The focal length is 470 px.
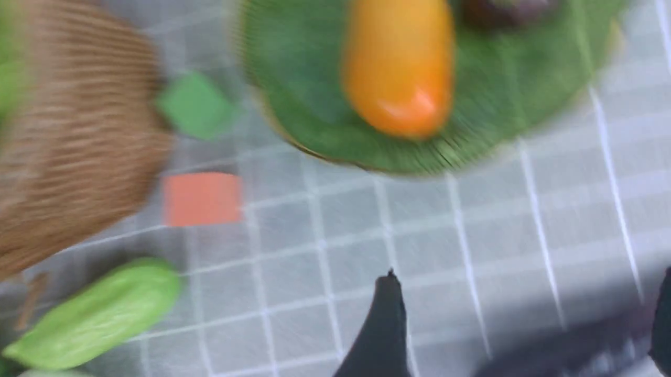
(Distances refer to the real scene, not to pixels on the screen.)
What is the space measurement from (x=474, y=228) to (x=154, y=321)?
225mm

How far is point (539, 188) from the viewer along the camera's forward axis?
30.3 cm

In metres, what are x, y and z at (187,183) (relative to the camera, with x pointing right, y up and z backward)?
(-0.107, 0.010, -0.323)

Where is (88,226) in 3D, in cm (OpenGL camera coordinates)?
(-18.5, -2.1, -34.5)

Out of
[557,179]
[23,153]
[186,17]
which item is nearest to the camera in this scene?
[23,153]

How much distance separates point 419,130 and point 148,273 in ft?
0.66

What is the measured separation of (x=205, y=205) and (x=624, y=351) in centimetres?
27.7

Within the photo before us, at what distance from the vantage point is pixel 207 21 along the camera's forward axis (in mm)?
363

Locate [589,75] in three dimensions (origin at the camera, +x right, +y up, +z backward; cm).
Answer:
(15.2, 7.6, -29.8)

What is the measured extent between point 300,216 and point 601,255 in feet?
0.64

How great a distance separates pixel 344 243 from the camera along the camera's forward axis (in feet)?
1.07

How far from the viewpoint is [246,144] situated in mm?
348

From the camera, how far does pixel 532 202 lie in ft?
1.00

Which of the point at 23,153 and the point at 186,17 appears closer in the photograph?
the point at 23,153

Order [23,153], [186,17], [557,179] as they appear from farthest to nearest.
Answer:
[186,17] > [557,179] > [23,153]

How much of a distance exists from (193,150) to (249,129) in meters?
0.05

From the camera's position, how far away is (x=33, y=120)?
9.76 inches

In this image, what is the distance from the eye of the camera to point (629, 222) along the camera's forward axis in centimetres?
29.1

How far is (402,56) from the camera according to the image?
28.2 centimetres

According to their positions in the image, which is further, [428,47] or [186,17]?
[186,17]

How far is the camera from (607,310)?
29.0 centimetres

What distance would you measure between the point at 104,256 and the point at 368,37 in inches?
10.08
